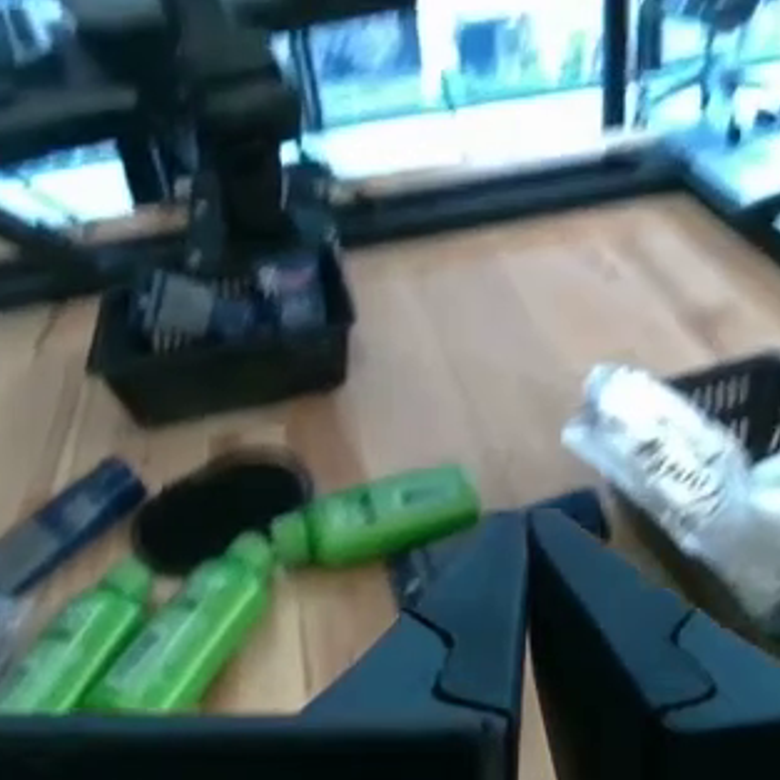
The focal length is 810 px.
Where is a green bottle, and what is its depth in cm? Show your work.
Location: (417, 507)
Edges: (275, 550), (475, 490)
Size in the image = √((475 − 275)² + (550 − 490)²) = 209 px
Physical size ≈ 9.8 cm
Distance from the camera = focal length × physical size / size in the image = 810 × 9.8 / 209 = 38.0 cm
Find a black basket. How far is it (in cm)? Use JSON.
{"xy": [753, 394], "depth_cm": 40.7}
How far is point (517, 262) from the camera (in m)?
0.630
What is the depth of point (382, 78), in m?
3.445
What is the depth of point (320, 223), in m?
0.644
